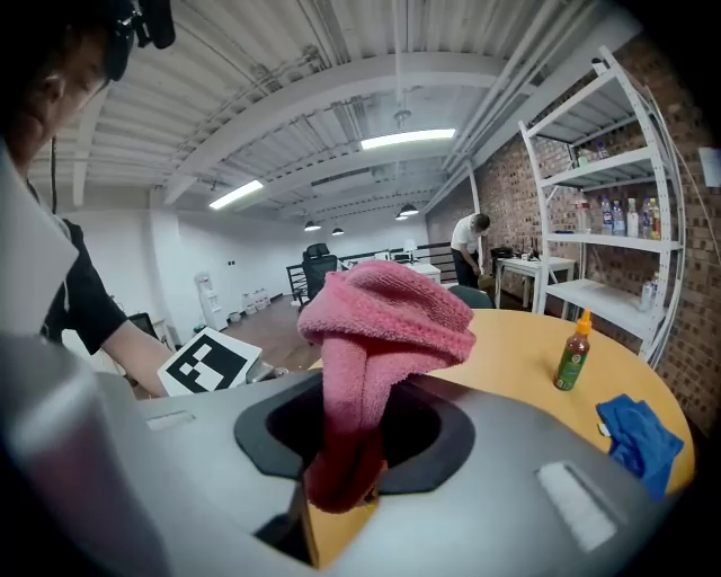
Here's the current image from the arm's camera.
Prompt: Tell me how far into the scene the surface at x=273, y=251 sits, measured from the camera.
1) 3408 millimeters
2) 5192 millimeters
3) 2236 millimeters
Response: 2) 5192 millimeters

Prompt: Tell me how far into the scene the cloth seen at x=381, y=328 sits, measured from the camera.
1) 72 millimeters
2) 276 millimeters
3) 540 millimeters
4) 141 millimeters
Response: 1) 72 millimeters

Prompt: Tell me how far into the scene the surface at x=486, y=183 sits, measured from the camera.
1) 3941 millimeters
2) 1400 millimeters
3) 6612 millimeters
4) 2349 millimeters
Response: 4) 2349 millimeters

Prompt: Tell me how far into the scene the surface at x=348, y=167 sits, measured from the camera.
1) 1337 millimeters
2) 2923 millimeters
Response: 2) 2923 millimeters

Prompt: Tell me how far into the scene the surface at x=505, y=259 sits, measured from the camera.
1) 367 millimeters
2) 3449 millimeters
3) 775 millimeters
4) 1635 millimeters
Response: 4) 1635 millimeters

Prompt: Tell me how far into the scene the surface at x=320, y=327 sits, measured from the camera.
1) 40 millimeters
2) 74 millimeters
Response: 2) 74 millimeters

